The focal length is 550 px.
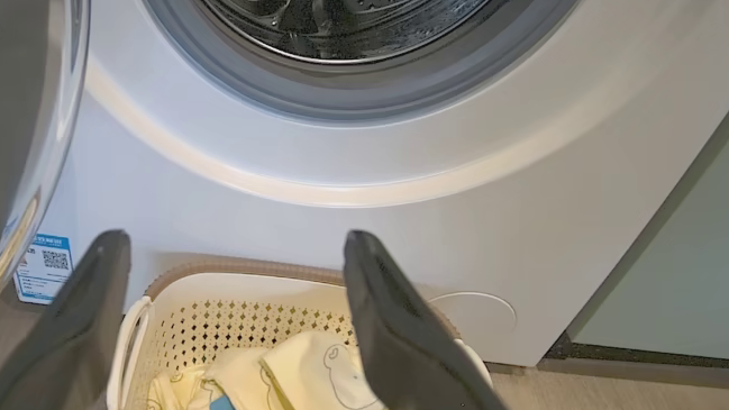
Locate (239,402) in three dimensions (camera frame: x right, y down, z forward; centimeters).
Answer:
(-10.1, 16.1, 44.4)

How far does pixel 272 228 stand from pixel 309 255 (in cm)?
4.8

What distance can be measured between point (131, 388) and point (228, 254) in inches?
5.95

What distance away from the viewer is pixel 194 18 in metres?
0.379

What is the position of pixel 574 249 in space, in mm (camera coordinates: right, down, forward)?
(182, 39, 542)

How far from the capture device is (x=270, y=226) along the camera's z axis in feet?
1.636

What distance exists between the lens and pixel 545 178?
482 mm

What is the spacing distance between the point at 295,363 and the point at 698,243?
1.204 ft

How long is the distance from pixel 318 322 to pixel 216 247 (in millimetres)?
124

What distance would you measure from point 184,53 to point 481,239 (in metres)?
0.306

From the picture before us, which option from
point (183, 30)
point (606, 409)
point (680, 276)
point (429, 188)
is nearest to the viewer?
point (183, 30)

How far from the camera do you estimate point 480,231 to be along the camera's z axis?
518 mm

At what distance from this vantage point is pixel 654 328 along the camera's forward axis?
631 mm

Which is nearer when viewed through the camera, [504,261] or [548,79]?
[548,79]

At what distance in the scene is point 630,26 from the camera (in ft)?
1.354

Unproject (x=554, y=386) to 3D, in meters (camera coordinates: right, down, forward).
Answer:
(0.208, 0.206, 0.692)

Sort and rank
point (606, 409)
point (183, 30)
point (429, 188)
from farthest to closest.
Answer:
point (606, 409) → point (429, 188) → point (183, 30)

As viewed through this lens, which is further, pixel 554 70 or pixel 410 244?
pixel 410 244

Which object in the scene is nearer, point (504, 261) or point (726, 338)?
point (504, 261)

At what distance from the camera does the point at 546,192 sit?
1.615 feet

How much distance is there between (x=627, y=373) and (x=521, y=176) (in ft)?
1.242

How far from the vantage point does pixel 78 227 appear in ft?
1.587

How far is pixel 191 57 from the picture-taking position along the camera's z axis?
39.9 centimetres
